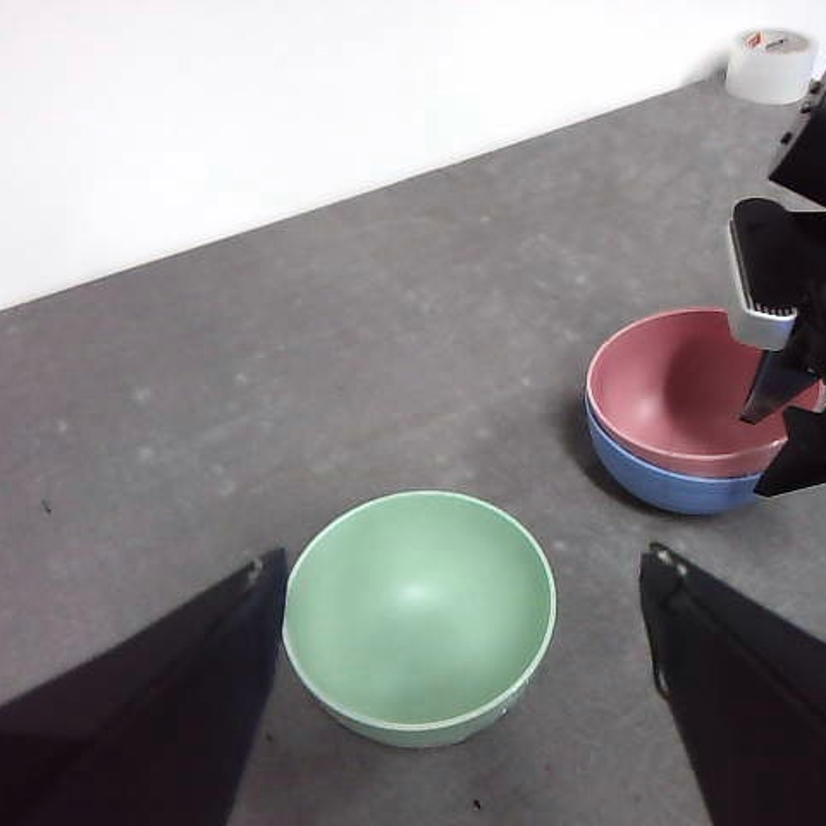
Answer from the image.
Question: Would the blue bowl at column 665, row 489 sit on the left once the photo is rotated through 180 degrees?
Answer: yes

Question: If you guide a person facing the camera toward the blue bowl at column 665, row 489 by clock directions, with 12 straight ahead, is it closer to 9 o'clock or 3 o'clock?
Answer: 9 o'clock

